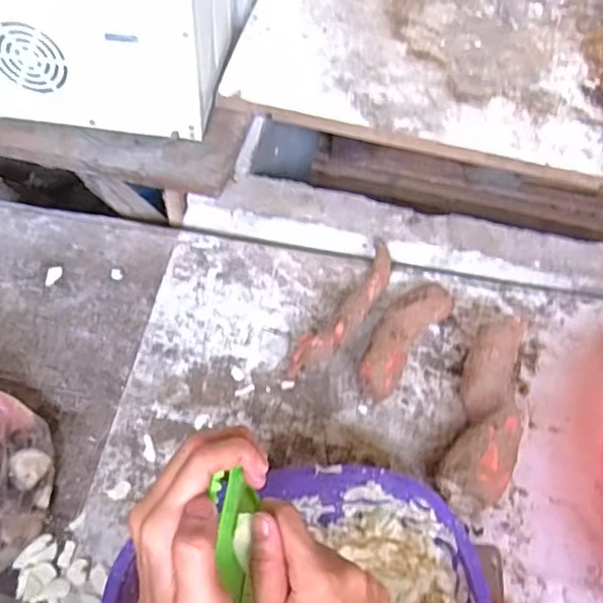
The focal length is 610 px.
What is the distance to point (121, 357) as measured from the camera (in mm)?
689

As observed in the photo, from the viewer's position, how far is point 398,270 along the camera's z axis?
80.4 centimetres

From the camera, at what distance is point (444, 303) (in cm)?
72.3

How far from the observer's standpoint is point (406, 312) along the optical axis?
70.7 centimetres

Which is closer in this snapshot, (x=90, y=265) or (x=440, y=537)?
(x=440, y=537)

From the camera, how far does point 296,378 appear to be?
2.253 ft

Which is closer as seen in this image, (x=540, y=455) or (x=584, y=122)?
(x=540, y=455)

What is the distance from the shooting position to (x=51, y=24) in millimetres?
747

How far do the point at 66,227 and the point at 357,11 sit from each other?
639 mm

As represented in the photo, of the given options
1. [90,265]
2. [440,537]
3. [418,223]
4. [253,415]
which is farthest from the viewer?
[418,223]

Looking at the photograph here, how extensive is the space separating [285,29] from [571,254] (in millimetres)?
576

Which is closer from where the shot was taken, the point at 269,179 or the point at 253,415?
the point at 253,415

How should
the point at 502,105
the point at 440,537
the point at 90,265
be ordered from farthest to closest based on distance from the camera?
the point at 502,105 > the point at 90,265 > the point at 440,537

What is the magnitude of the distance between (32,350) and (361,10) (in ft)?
2.616

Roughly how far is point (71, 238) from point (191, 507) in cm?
56.0

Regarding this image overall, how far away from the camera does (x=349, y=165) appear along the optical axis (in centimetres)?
170.2

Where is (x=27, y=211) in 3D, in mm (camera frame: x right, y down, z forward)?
(-365, -119, 813)

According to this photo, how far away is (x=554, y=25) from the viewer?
1112mm

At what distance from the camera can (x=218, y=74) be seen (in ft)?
2.957

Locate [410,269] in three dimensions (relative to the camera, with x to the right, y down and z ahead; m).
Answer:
(0.144, -0.042, 0.805)

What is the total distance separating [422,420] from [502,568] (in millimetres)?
164

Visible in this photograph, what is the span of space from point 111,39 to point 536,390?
0.663 meters

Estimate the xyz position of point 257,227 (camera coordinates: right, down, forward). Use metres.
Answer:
(-0.060, -0.102, 0.837)
